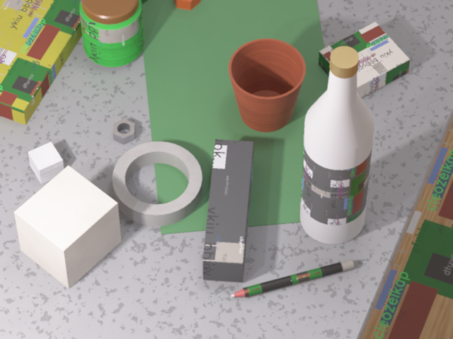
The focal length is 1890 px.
### Estimate the true distance between the box @ (68, 226) and the bottle @ (337, 155). (Unit: centimetres)
31 cm.

### What's the range from the camera to the cup @ (266, 82)? (Unit: centimetres)
231 cm.

### i need the depth for the box @ (68, 226)
(Unit: centimetres)
212 cm.

### Say the depth of the surface at (115, 27). (Unit: centimetres)
228 cm.

### Estimate the camera's range to the surface at (260, 85). (Unit: centimetres)
231 cm.

### How far away does the bottle @ (337, 155) sit from the point where this was shot? (Unit: centimetres)
205 cm.

### Distance of the surface at (23, 306) from the lens? (Unit: centimetres)
215 cm.

### Depth to the surface at (240, 205), please. (Unit: centimetres)
218 cm.

